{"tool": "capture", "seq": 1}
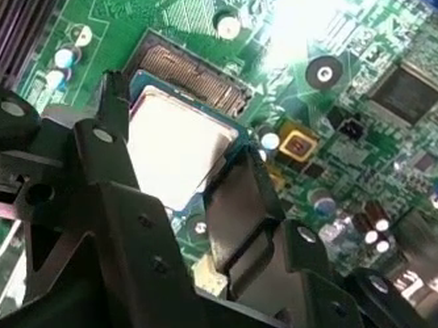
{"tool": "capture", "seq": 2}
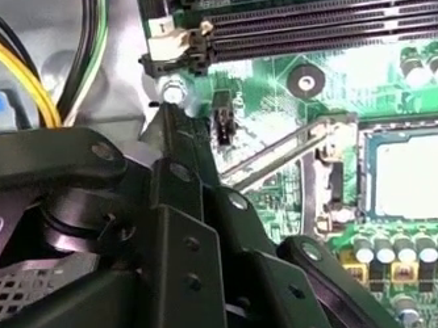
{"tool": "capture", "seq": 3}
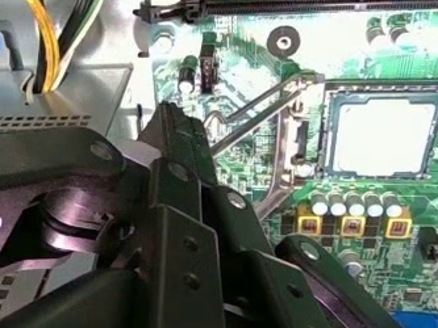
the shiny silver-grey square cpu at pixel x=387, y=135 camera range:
209 mm.
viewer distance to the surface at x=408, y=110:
203 mm.
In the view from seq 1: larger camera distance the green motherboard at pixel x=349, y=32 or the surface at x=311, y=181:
The surface at x=311, y=181.
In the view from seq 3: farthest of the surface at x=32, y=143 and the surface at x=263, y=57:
The surface at x=263, y=57.
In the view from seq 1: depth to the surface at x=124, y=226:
82 mm.
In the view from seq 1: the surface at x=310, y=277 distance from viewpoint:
104 mm.
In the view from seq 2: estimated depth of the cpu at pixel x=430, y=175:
186 mm.
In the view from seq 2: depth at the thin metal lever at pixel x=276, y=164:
192 mm.
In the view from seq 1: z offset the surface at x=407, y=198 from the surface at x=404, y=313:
94 mm.
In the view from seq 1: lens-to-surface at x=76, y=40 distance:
165 mm.
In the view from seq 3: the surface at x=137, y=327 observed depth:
73 mm.
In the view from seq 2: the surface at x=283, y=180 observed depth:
199 mm.
